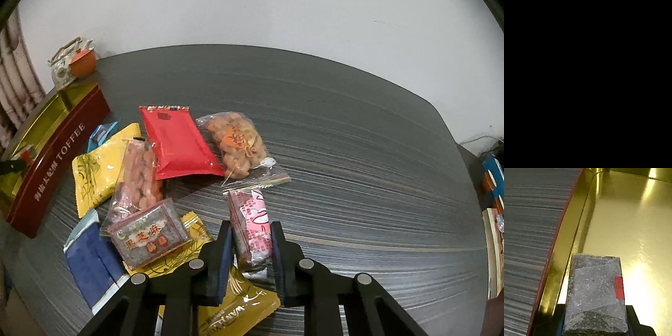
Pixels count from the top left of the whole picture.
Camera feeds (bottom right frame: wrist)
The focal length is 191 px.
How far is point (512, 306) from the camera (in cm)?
14.6
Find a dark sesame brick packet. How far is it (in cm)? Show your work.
Pixel: (595, 298)
Opposite edges: (566, 299), (624, 304)
Apparent size = √((624 − 566)² + (304 − 299)²) = 58 px
True size ≈ 3.2 cm
Distance = focal length × true size / apparent size = 191 × 3.2 / 58 = 10.5 cm
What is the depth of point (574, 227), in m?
0.149
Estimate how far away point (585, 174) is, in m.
0.149
